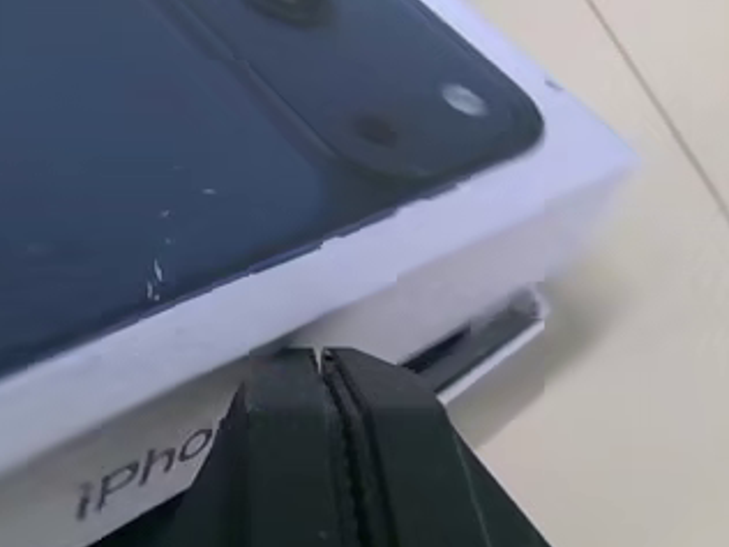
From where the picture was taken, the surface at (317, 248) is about 11.0 cm away.
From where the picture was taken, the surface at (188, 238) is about 10.3 cm away.
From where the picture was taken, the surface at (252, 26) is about 13.9 cm away.
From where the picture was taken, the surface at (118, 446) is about 9.0 cm away.
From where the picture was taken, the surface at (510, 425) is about 17.8 cm away.
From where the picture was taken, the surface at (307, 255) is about 10.9 cm away.
